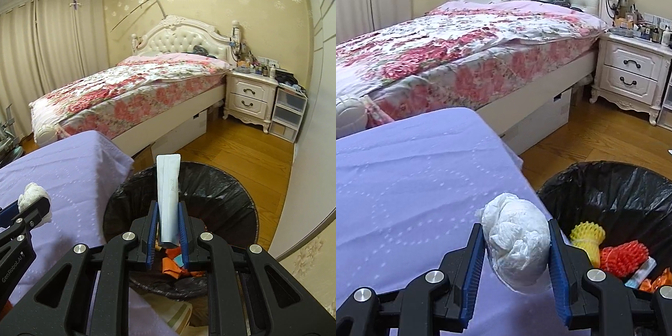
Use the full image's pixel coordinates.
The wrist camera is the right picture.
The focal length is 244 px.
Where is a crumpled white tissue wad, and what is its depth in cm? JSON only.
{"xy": [515, 248], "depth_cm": 9.8}
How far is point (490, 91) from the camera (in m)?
0.82
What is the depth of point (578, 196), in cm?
36.0
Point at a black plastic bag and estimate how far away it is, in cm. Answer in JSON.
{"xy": [629, 197], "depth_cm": 35.2}
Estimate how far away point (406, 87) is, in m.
0.55
